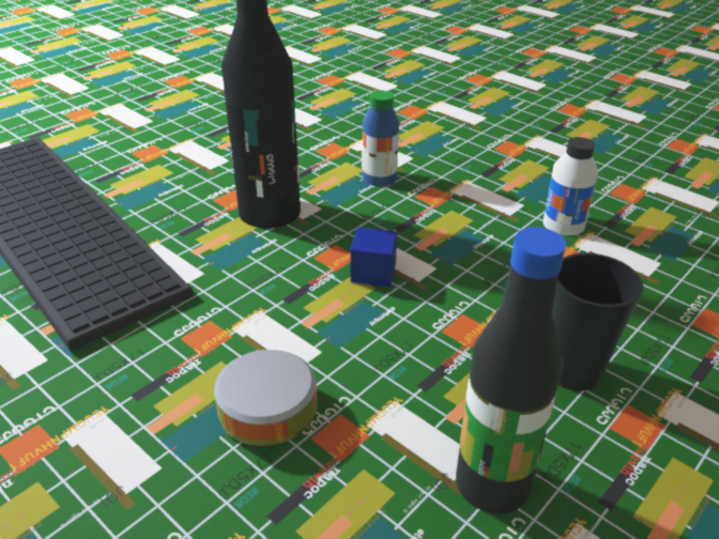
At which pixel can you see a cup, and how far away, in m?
(590, 321), 0.568 m

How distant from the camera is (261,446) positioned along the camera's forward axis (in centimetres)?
58.0

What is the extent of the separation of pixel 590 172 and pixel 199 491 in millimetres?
530

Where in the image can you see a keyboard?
[64, 242]

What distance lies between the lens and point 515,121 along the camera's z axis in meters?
1.072

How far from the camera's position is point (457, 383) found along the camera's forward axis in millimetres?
636

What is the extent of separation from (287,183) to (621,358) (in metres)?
0.408

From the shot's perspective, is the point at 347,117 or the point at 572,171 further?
the point at 347,117

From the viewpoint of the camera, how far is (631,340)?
68.2 cm

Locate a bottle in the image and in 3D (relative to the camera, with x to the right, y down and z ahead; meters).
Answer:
(380, 140), at (0.026, -0.161, 0.873)

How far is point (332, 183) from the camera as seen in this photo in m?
0.920

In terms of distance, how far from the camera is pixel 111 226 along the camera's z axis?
80.7 cm

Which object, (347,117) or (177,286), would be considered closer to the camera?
(177,286)

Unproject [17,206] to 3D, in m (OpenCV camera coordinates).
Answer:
(-0.404, -0.074, 0.838)

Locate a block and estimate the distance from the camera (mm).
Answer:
(373, 257), 727 mm

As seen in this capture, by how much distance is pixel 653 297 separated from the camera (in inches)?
28.91

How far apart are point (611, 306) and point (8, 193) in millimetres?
716

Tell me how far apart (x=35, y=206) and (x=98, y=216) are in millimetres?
82

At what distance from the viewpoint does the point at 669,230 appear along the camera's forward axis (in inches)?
32.91

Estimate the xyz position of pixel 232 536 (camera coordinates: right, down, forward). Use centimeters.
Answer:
(-9.2, 19.5, 51.5)

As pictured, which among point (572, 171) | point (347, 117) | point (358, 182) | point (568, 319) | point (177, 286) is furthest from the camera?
point (347, 117)
